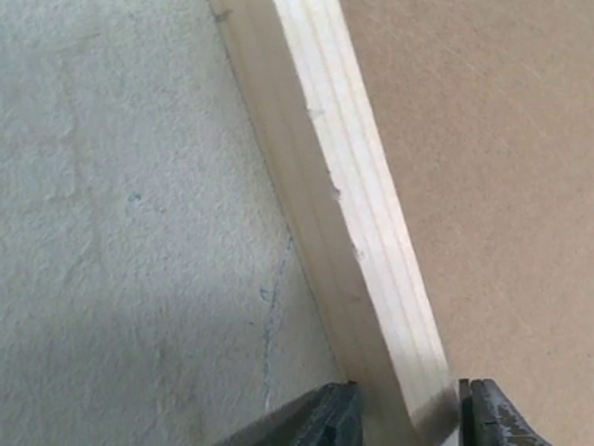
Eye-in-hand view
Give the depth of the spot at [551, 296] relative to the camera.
0.194 metres
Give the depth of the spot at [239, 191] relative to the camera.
0.140 metres
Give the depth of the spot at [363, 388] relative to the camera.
0.148 metres
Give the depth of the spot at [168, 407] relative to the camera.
0.131 metres
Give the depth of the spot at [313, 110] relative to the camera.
0.131 metres
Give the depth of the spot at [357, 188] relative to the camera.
0.136 metres
